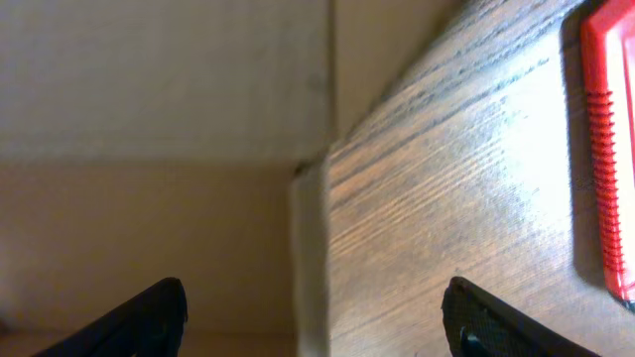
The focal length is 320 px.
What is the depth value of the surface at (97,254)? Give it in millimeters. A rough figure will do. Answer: 167
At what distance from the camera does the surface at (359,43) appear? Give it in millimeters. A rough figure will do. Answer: 126
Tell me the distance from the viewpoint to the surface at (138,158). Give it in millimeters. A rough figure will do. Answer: 147
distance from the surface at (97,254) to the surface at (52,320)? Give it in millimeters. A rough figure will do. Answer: 61
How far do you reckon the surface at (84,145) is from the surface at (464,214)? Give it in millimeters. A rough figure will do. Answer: 178
